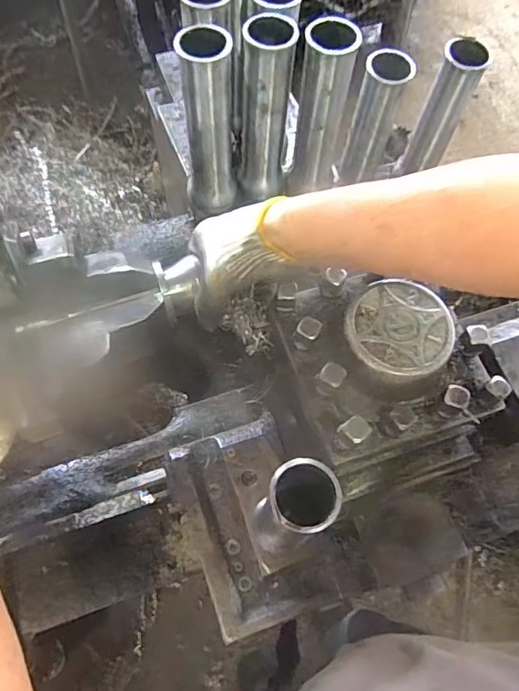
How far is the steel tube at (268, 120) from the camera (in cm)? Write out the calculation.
Edge pixels: (270, 13), (263, 200)
Actual size ≈ 20.3 cm
Apparent size = √((270 − 263)² + (200 − 13)²) = 187 px
Focal length ≈ 510 px
Distance = focal length × actual size / apparent size = 510 × 20.3 / 187 = 55.4 cm
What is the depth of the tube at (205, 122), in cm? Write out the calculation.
Edge pixels: (202, 24), (208, 217)
Actual size ≈ 20.1 cm
Apparent size = √((208 − 202)² + (217 − 24)²) = 193 px
Distance = focal length × actual size / apparent size = 510 × 20.1 / 193 = 53.1 cm
